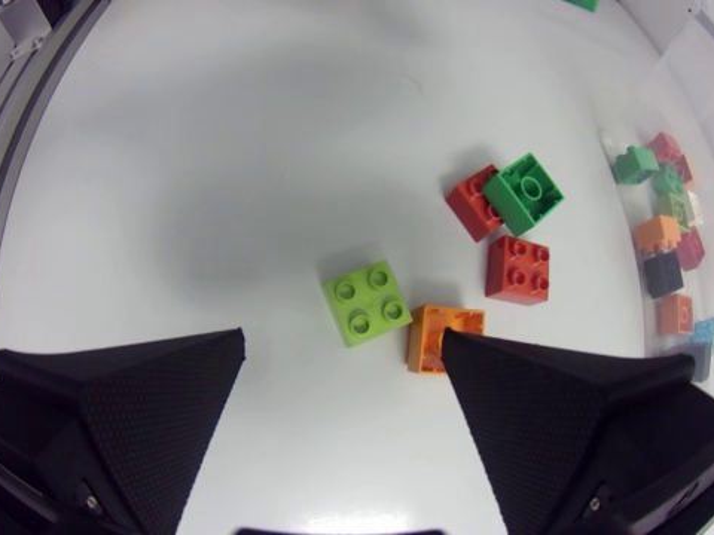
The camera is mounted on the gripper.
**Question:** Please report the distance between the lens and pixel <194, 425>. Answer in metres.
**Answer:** 0.072

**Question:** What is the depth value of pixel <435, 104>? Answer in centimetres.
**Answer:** 20.9

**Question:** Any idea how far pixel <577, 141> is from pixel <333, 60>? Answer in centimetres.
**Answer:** 20.6

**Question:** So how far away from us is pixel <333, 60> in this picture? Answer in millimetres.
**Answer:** 209

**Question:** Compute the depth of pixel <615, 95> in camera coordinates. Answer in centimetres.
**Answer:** 25.6

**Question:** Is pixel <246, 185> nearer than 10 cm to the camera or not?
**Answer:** no

